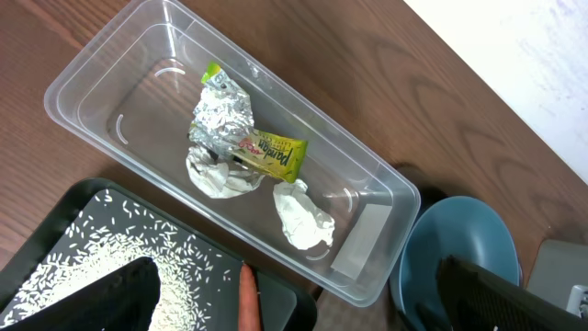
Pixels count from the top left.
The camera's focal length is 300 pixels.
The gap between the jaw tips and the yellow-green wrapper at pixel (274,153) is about 0.233 m.
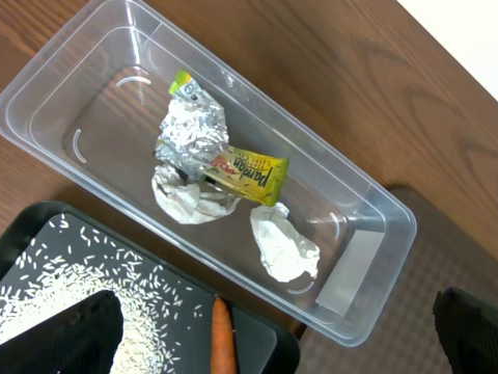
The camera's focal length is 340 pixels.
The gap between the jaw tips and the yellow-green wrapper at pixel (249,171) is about 0.234 m.
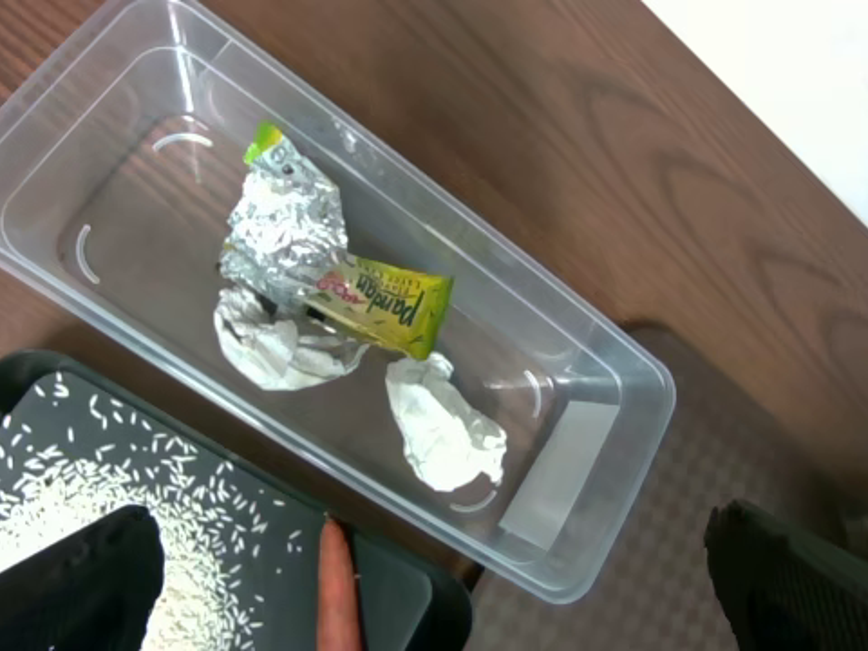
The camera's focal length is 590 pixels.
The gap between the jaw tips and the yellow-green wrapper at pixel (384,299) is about 0.234 m.
